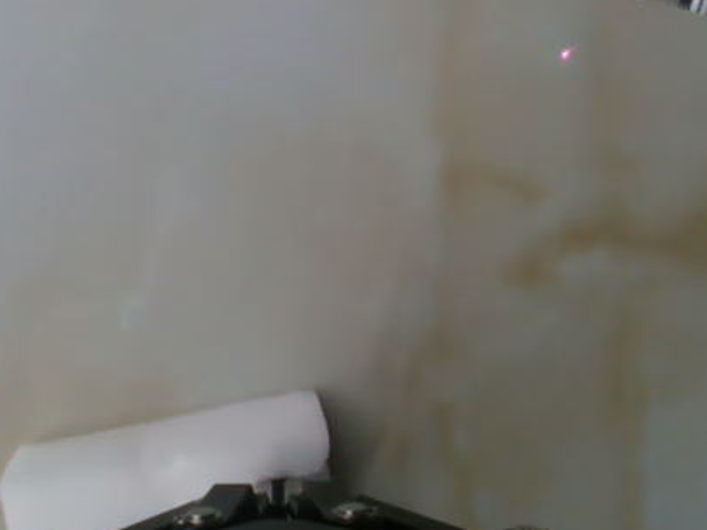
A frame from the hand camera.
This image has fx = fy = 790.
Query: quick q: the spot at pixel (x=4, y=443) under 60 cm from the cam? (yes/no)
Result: yes
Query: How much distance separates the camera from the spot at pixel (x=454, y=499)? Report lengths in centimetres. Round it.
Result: 28 cm
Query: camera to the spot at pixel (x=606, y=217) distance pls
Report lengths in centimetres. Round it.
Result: 28 cm
